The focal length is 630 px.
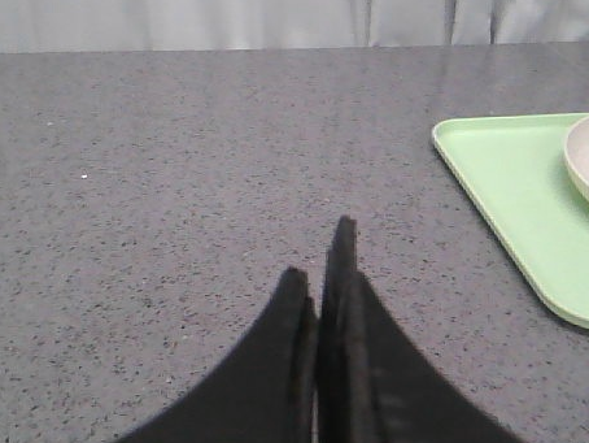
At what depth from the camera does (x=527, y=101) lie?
2.098 feet

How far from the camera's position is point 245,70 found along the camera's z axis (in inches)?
27.47

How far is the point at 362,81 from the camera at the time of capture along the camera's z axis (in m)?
0.680

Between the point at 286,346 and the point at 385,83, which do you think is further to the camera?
the point at 385,83

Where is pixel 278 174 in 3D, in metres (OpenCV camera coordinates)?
(-0.013, -0.038, 0.511)

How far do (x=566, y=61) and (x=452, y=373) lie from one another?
21.20 inches

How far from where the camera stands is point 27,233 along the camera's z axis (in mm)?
444

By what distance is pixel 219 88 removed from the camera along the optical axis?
2.139 ft

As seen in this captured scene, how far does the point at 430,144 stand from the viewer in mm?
556

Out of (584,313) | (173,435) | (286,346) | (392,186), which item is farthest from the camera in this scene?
(392,186)

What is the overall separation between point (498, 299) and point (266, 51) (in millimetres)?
467

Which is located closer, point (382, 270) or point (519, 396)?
point (519, 396)

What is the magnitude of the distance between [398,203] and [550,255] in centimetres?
11.4

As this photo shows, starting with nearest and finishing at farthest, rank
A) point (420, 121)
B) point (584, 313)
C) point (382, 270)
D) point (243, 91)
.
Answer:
point (584, 313) < point (382, 270) < point (420, 121) < point (243, 91)

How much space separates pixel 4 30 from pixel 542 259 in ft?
1.988

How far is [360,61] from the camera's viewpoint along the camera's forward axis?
0.729 metres

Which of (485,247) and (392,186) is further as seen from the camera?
(392,186)

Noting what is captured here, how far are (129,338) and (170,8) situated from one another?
18.49 inches

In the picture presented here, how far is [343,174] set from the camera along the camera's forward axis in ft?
1.679

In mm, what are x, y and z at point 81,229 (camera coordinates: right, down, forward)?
(-145, 5, 447)

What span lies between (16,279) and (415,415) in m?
0.380

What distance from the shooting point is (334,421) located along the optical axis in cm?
8.9

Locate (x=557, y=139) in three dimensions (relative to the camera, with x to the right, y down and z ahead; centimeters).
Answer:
(23.8, -7.4, 56.3)
